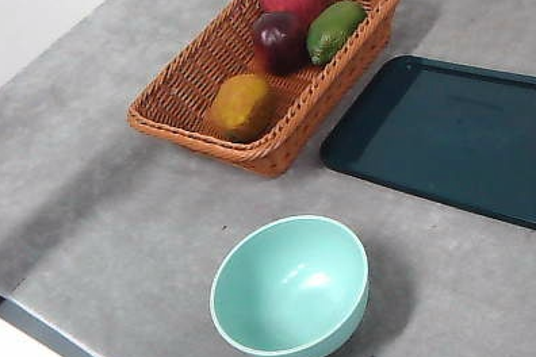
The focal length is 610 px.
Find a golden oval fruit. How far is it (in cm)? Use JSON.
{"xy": [240, 106], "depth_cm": 58.7}
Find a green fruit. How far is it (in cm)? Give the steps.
Position in the image: (335, 29)
Opposite edges: (309, 57), (352, 2)
Size in pixels = √((352 − 309)² + (57 − 2)²) = 70 px
True size ≈ 7.4 cm
Distance from the camera = focal length × true size ÷ size in pixels = 610 × 7.4 ÷ 70 = 64.5 cm
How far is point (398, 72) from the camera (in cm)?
63.7
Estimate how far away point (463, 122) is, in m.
0.568
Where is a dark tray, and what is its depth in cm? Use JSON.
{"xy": [489, 142], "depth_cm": 54.5}
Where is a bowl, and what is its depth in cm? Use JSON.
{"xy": [288, 290], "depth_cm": 48.9}
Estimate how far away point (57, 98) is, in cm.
77.9
